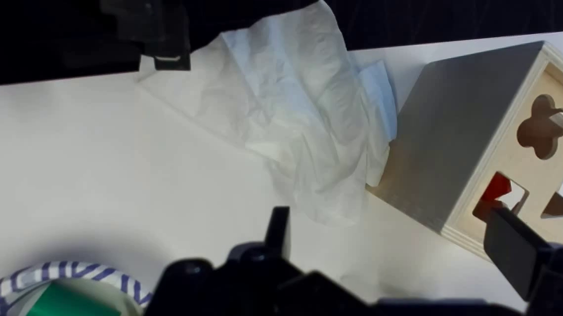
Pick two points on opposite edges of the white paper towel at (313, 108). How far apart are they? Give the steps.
True size ≈ 18.8 cm
Opposite edges: (220, 34), (384, 164)
Size in pixels = √((384 − 220)² + (164 − 34)²) = 209 px
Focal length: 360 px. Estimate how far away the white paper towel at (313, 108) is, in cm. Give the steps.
Distance = focal length × true size / size in pixels = 360 × 18.8 / 209 = 32.4 cm
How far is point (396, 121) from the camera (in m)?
0.363
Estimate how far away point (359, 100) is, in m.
0.336
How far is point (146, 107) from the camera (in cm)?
29.3
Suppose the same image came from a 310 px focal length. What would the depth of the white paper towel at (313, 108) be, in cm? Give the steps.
Distance = focal length × true size / size in pixels = 310 × 18.8 / 209 = 27.9 cm
